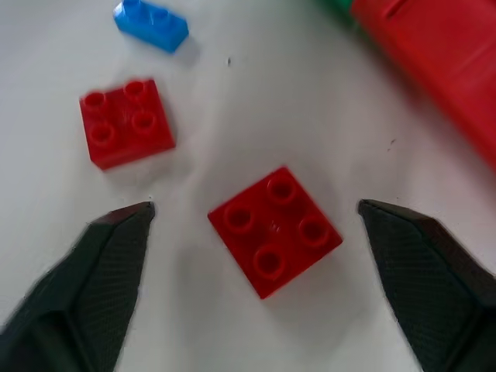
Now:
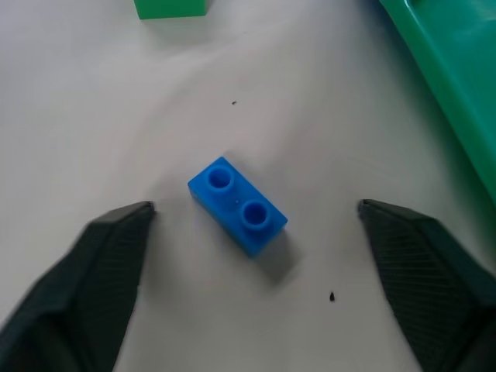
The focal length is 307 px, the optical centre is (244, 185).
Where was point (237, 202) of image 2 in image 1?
moved
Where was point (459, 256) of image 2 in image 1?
on the gripper
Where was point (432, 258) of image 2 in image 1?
on the gripper
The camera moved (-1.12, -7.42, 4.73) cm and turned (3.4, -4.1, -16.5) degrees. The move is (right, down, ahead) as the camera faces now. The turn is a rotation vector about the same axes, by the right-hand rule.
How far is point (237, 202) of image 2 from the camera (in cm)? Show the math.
Same point in image 1: it moved, so can't triangulate
Depth by eye ≈ 9.2 cm
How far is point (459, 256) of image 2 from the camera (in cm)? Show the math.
Same point in image 1: it moves with the camera, so can't triangulate
Depth by eye ≈ 6.3 cm
